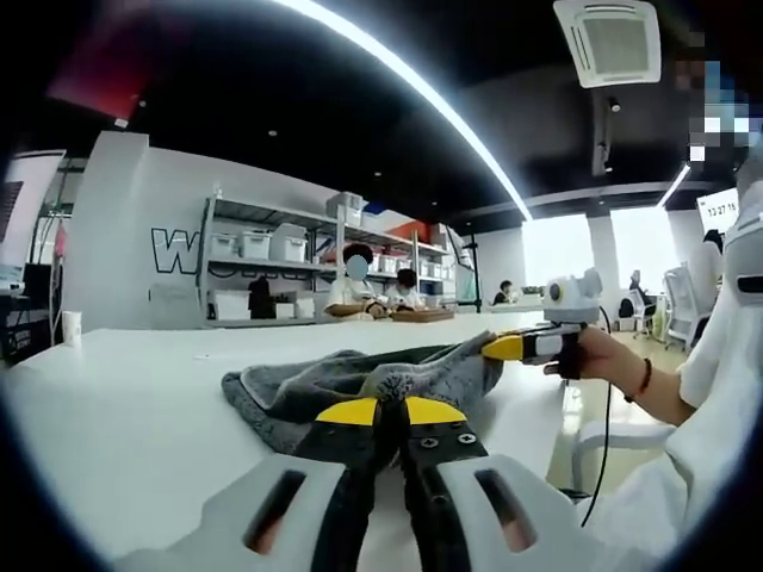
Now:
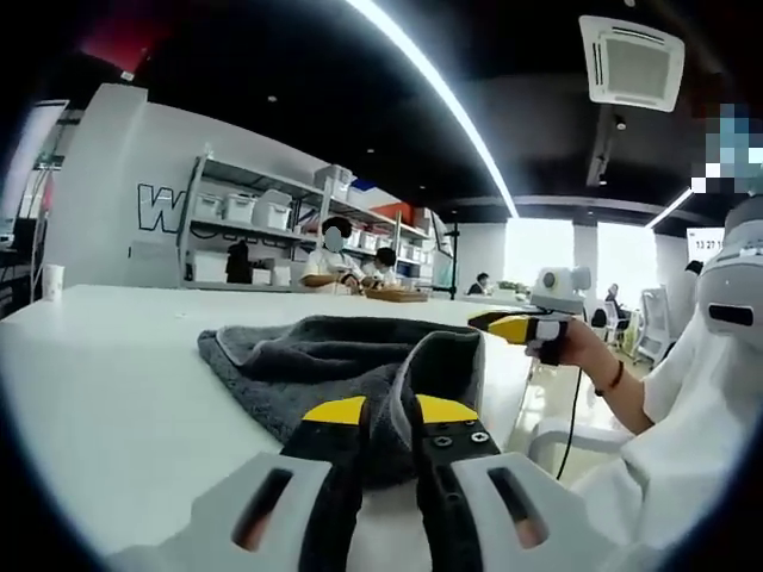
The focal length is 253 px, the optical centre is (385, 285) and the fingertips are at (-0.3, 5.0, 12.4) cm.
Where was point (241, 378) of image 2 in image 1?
[267, 419]
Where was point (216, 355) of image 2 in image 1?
[241, 398]
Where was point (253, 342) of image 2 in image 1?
[278, 382]
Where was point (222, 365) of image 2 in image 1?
[247, 407]
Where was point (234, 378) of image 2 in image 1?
[260, 419]
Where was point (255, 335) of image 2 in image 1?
[280, 373]
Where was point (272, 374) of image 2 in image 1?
[299, 414]
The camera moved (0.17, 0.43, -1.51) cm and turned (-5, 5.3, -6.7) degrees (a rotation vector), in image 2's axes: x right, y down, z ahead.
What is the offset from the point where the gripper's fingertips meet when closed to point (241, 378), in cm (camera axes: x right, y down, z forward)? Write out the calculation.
Same point in image 1: (267, 419)
Lens distortion: too large to triangulate
Estimated depth ≈ 19.5 cm
Right of the camera ≈ -13.4 cm
Down from the camera ≈ 8.6 cm
Offset = (right, down, depth) - fingertips = (-13.4, 8.6, 19.5) - (-0.3, 5.0, 12.4) = (-13.1, 3.6, 7.1) cm
Is that point where the fingertips would close? no
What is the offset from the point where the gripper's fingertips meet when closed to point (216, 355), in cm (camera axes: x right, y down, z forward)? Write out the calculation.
Same point in image 1: (241, 398)
Lens distortion: too large to triangulate
Estimated depth ≈ 23.1 cm
Right of the camera ≈ -19.2 cm
Down from the camera ≈ 8.0 cm
Offset = (right, down, depth) - fingertips = (-19.2, 8.0, 23.1) - (-0.3, 5.0, 12.4) = (-18.9, 3.0, 10.7) cm
Is that point where the fingertips would close? no
